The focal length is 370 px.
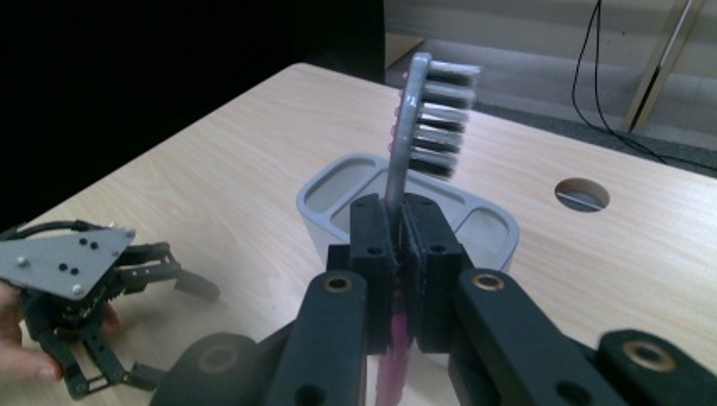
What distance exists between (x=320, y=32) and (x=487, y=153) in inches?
51.87

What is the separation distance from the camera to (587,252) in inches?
12.97

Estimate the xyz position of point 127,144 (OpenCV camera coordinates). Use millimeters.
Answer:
(-765, -192, 1213)

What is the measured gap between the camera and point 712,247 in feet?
1.028

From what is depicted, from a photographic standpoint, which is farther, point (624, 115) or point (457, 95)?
point (624, 115)

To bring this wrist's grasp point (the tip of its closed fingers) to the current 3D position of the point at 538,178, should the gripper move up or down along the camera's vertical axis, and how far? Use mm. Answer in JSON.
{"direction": "up", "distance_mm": 33}

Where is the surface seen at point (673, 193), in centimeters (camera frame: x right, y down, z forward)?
(31.1, -0.9, 35.8)

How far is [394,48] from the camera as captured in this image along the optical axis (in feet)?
6.663

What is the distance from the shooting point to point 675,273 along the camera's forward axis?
0.995ft

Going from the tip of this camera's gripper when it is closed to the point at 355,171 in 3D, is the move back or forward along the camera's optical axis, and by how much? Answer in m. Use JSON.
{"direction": "forward", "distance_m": 0.190}

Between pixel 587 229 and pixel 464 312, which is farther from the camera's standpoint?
pixel 587 229

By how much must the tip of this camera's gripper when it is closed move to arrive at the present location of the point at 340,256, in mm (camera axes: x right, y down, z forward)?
(-13, 7, -22)

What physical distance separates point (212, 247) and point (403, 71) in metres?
1.814

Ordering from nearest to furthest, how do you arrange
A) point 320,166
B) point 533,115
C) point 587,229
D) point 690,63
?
1. point 587,229
2. point 320,166
3. point 690,63
4. point 533,115

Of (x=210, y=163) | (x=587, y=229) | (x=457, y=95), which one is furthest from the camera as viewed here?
(x=210, y=163)

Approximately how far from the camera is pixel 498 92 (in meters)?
1.640

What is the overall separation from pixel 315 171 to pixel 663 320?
37.1 cm

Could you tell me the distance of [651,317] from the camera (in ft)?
0.924

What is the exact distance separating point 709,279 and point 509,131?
0.247 meters

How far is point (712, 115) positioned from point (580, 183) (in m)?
1.415

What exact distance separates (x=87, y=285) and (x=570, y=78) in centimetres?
159.6

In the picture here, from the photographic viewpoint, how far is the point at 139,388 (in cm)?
28.0

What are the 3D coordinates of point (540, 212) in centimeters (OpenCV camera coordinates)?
(18.4, 1.0, 37.0)

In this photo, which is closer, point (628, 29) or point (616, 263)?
point (616, 263)

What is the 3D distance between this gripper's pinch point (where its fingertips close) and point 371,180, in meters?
0.170

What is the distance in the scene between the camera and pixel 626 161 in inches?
15.67

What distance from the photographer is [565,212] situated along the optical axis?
365mm
